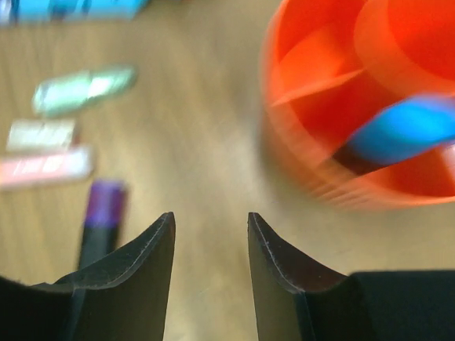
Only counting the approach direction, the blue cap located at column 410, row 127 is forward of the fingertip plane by 2 centimetres.
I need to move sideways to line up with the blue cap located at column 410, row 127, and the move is 9 centimetres right.
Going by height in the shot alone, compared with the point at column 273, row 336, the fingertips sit higher.
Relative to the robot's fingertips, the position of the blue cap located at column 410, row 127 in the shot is higher.
